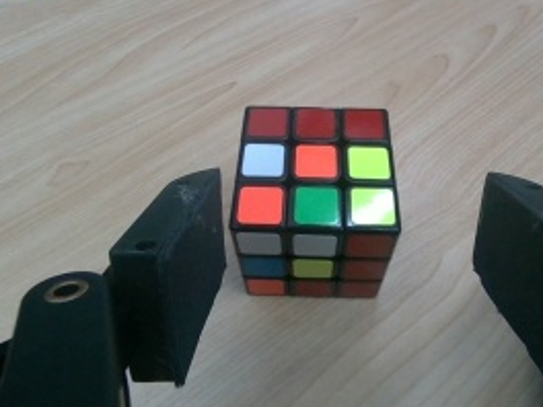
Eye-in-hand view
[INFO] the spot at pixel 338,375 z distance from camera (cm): 17.2
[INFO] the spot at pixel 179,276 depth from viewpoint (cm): 7.9
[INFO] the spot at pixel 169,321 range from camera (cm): 7.6
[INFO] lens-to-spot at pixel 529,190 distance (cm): 8.6
